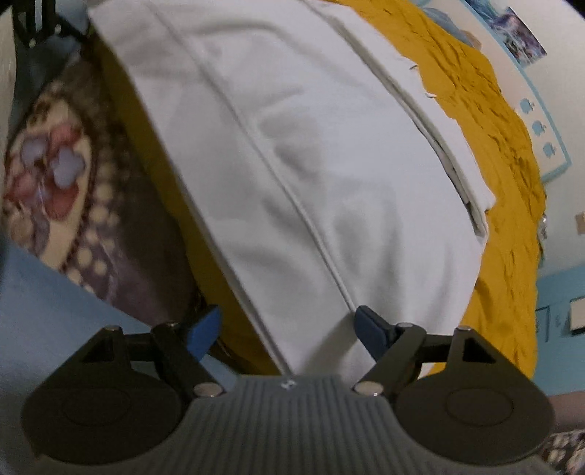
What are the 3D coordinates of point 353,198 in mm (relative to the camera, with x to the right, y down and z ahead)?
(38, -29, 162)

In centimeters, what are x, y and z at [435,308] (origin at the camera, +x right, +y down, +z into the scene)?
(10.2, 4.5, 17.1)

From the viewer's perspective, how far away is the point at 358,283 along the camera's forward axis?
0.155m

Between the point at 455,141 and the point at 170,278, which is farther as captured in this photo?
the point at 455,141

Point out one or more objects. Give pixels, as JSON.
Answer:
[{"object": "patterned blanket", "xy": [55, 175]}]

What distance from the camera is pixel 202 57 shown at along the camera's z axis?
147 millimetres

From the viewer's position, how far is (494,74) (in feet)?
3.732

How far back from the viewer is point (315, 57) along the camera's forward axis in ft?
0.616

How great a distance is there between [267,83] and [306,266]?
0.123 meters

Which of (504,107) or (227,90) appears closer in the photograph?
(227,90)

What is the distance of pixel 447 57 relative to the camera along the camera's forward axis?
106.5cm

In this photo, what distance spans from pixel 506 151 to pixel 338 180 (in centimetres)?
141.0

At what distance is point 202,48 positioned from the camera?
0.148 m

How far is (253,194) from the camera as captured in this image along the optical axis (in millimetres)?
150

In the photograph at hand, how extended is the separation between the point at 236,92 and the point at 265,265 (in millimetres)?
112

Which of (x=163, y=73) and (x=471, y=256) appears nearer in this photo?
(x=163, y=73)

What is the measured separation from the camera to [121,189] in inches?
8.20

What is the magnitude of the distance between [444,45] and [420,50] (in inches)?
25.47
